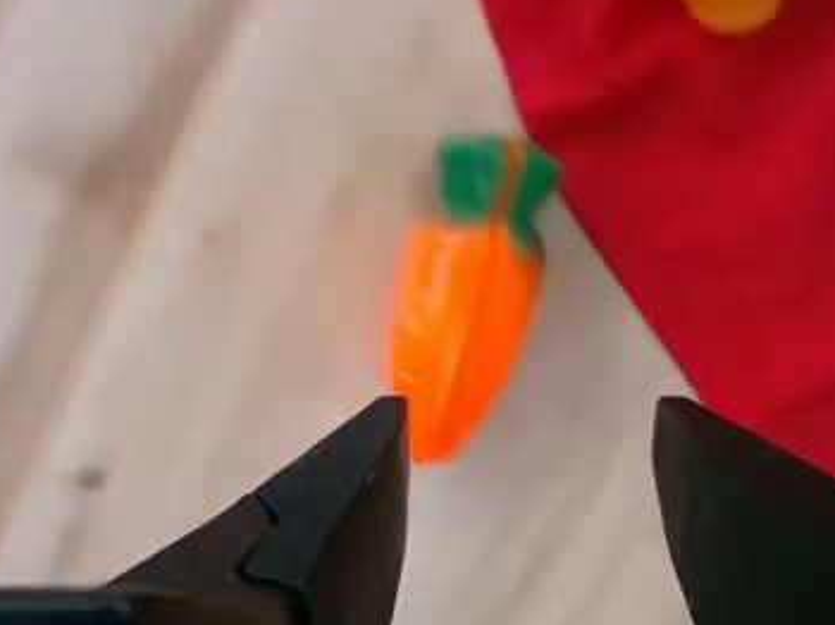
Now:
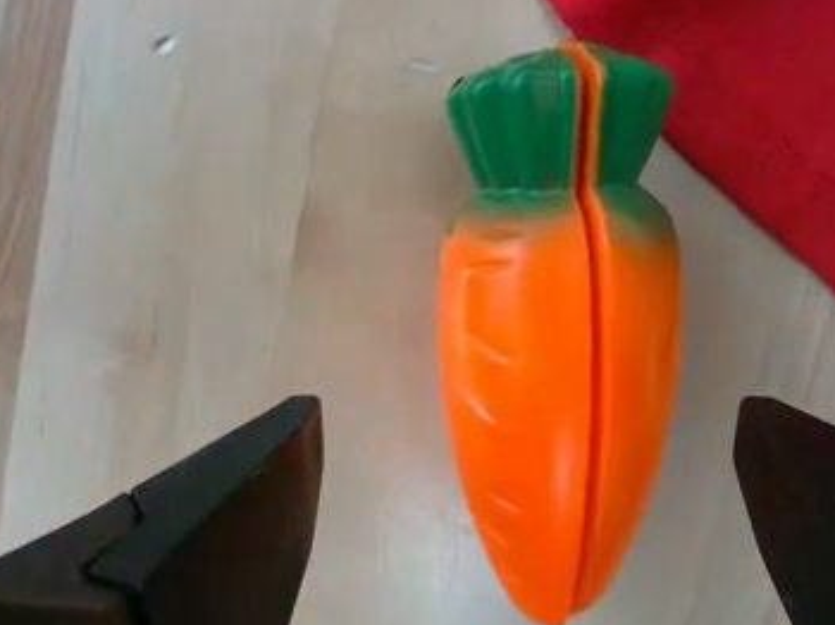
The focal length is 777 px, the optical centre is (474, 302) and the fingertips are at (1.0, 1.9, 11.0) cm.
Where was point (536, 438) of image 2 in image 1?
[438, 349]
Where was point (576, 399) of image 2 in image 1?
[463, 333]
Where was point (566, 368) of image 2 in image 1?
[462, 312]
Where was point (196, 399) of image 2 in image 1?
[244, 282]
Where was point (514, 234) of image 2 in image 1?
[454, 232]
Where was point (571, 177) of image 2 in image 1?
[492, 209]
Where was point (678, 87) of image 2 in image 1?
[568, 175]
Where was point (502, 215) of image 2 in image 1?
[451, 219]
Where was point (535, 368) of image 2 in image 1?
[446, 311]
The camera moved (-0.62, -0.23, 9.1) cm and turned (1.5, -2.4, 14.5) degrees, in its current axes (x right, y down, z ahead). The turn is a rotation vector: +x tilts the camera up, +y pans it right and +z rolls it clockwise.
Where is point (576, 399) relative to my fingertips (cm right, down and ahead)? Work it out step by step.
Match in image 1: (463, 333)
Lens distortion: small
Without the rotation = (463, 333) rotated by (-1.5, 2.4, -14.5) degrees = (506, 351)
Shift in x = 506 - 576 = -70 px
Pixels from centre = 506 - 474 = 32 px
Depth = (focal length × move right - pixels from centre × move ahead) / shift = (777 × (-0.62) - 32 × 9.1) / (-70) = (-481.74 - 291.2) / (-70) = -772.94 / (-70) = 11.0 cm
Right of the camera = (x - centre x) × depth / focal length = (576 - 474) × 11.0 / 777 = 1.4 cm
Down from the camera = (y - centre y) × depth / focal length = (399 - 302) × 11.0 / 777 = 1.4 cm
From the fingertips = (right, down, depth) - fingertips = (1.4, 1.4, 11.0) - (1.0, 1.9, 11.0) = (0.4, -0.5, 0.0) cm
Would closing now pinch that exact spot? yes
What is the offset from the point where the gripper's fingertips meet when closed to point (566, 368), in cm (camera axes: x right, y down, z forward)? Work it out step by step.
Match in image 1: (462, 312)
Lens distortion: small
Without the rotation = (462, 312) rotated by (-1.5, 2.4, -14.5) degrees = (500, 331)
Shift in x = 500 - 566 = -66 px
Pixels from centre = 500 - 474 = 26 px
Depth = (focal length × move right - pixels from centre × move ahead) / shift = (777 × (-0.62) - 26 × 9.1) / (-66) = (-481.74 - 236.6) / (-66) = -718.34 / (-66) = 10.9 cm
Right of the camera = (x - centre x) × depth / focal length = (566 - 474) × 10.9 / 777 = 1.3 cm
Down from the camera = (y - centre y) × depth / focal length = (368 - 302) × 10.9 / 777 = 0.9 cm
From the fingertips = (right, down, depth) - fingertips = (1.3, 0.9, 10.9) - (1.0, 1.9, 11.0) = (0.3, -1.0, -0.1) cm
Would closing now pinch that exact spot? yes
